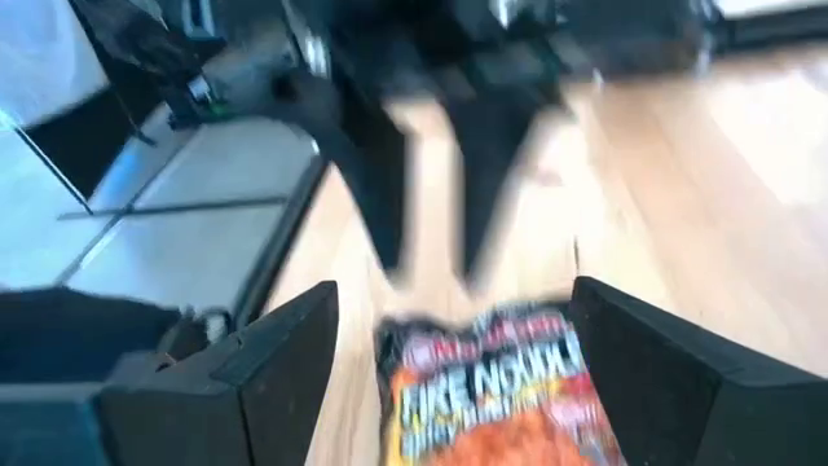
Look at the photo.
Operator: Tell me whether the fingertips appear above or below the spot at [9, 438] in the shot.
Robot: above
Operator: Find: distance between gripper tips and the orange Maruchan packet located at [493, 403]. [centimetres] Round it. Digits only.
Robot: 11
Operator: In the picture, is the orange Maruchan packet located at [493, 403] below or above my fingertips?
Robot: below
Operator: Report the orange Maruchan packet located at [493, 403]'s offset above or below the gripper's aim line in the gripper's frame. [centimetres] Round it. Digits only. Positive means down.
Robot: 9
